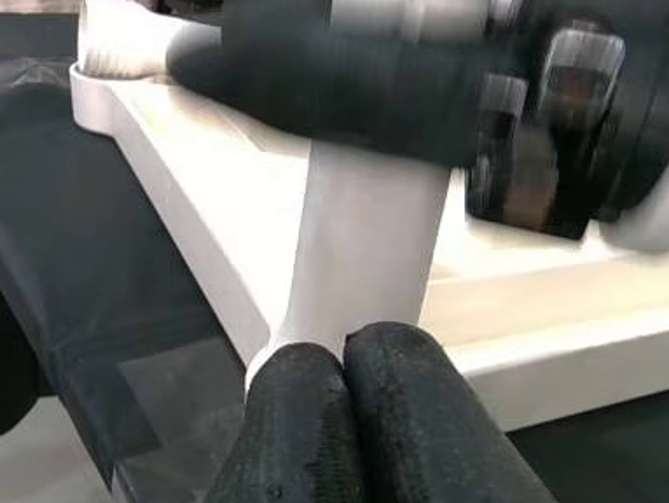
1. The spot at pixel (x=110, y=292) is it farther from camera than the spot at pixel (x=276, y=123)? Answer yes or no.
Yes.
2. What is the distance between the camera and the spot at pixel (x=131, y=282)? In mm, please. Digits only.
321
3. The spot at pixel (x=60, y=369) is how far from the spot at pixel (x=112, y=421)? In mm, please. Digits only.
40
4. What's the distance from my viewpoint to the spot at pixel (x=60, y=369)? In mm, please. Digits only.
271
5. Let me know the depth of the spot at pixel (x=193, y=477). In mm, please. Digits only.
229
6. Give me the range from the camera to the spot at pixel (x=112, y=421). In mm, please. Digits only.
246
7. Report the point-to-point distance between the spot at pixel (x=131, y=282) and the spot at pixel (x=299, y=96). In mm, please. Digits only.
199
8. Is the spot at pixel (x=299, y=96) at less than 85 millimeters from the camera? Answer yes or no.
No.
